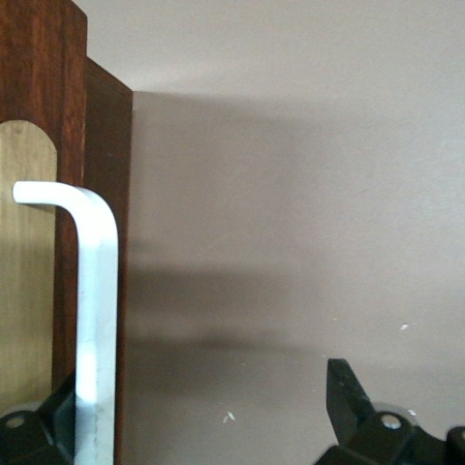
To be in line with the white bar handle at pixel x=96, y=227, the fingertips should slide 3.5 cm to the left.
